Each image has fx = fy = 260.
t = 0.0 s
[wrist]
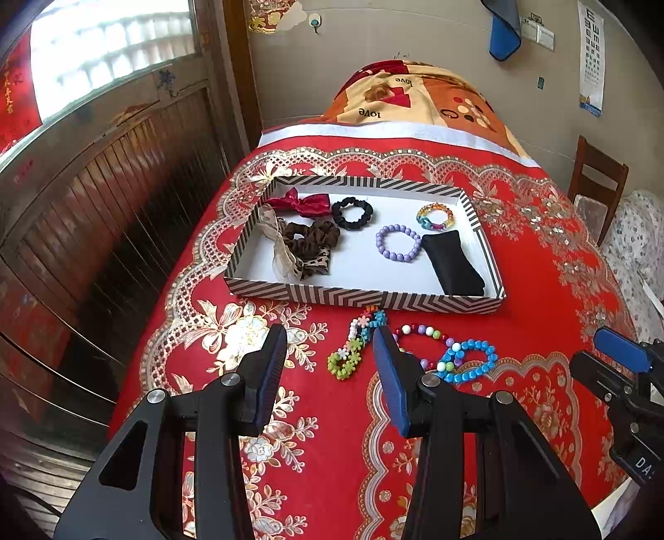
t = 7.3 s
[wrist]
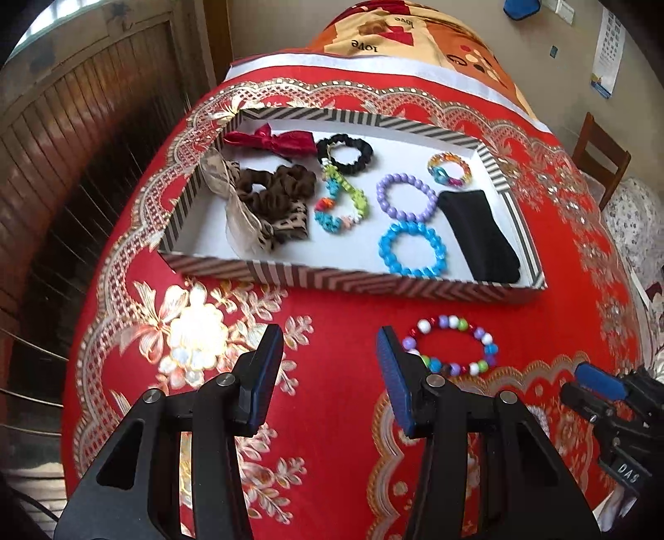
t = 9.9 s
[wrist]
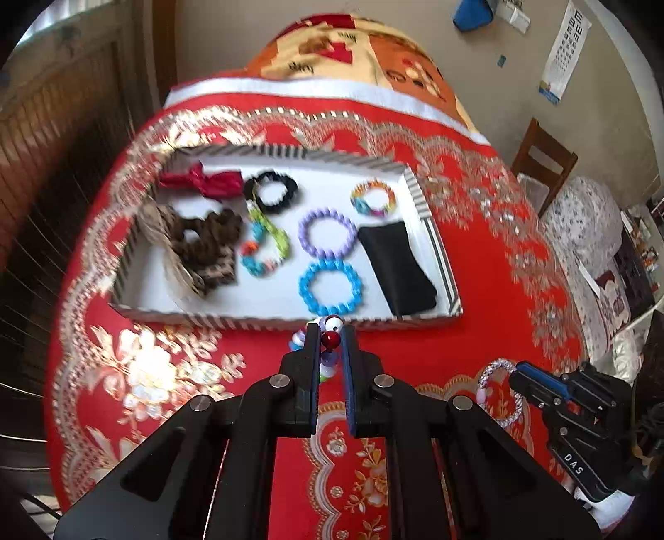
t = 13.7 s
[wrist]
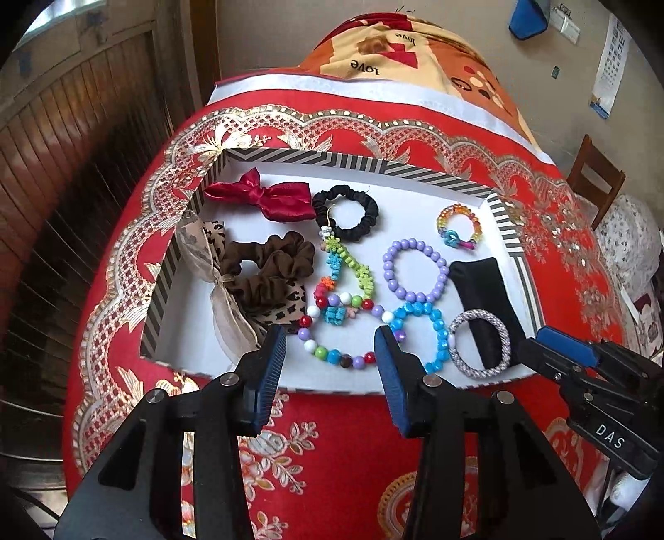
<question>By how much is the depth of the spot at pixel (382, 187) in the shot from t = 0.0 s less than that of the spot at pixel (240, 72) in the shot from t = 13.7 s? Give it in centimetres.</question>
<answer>12.6 cm</answer>
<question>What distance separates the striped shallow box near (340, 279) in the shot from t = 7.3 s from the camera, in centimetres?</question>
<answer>17.4 cm</answer>
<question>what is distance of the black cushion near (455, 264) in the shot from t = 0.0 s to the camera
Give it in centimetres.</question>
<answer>28.3 cm</answer>
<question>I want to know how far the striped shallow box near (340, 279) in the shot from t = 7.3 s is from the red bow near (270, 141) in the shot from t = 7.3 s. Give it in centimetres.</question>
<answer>18.4 cm</answer>
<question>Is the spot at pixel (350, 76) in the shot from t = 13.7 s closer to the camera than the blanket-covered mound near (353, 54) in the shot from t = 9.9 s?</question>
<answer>yes</answer>
